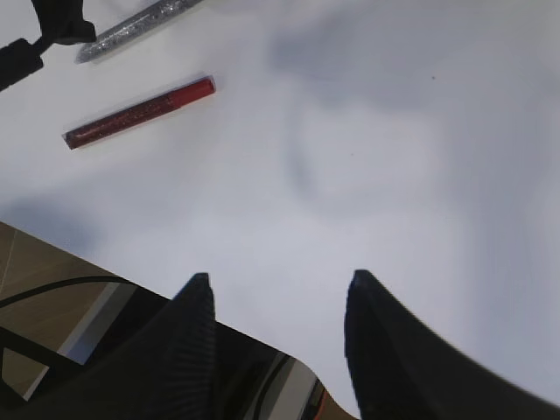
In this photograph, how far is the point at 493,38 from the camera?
0.288m

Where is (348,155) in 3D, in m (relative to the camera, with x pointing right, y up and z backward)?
(0.049, 0.028, -0.316)

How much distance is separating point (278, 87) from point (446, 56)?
118 mm

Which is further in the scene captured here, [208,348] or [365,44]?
[365,44]

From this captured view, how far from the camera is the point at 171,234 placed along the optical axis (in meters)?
0.353

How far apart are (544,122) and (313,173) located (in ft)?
0.519

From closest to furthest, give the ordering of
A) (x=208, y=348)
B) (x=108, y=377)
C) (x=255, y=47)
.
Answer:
(x=108, y=377)
(x=208, y=348)
(x=255, y=47)

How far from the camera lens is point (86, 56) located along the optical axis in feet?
1.093

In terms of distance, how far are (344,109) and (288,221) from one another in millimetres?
94

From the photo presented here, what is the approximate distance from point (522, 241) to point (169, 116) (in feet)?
0.903

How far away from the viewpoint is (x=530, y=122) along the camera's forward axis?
290mm

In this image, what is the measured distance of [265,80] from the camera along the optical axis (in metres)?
0.321

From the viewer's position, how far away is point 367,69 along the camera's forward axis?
306 mm

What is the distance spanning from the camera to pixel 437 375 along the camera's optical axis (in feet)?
0.232

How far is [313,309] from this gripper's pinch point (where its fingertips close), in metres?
0.228

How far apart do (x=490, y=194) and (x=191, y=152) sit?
22.3 cm

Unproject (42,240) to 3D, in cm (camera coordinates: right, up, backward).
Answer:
(-20.8, -4.1, -37.6)

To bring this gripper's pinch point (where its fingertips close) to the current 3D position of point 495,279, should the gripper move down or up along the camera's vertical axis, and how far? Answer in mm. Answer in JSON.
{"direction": "down", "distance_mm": 36}

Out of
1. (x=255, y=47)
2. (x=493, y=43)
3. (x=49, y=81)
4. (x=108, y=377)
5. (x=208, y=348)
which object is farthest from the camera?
(x=49, y=81)

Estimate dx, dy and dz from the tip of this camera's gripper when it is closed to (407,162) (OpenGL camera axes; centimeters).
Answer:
(9.1, 4.8, -18.8)

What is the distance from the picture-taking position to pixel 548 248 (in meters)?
0.299

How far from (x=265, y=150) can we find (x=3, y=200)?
0.789 ft

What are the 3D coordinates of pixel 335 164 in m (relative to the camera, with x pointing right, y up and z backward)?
(0.040, 0.021, -0.319)

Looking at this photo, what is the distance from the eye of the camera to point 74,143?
1.136 feet

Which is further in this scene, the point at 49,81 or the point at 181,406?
the point at 49,81

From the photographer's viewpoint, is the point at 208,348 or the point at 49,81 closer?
the point at 208,348

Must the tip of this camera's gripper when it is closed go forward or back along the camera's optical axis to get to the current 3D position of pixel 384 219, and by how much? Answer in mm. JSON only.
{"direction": "forward", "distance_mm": 196}
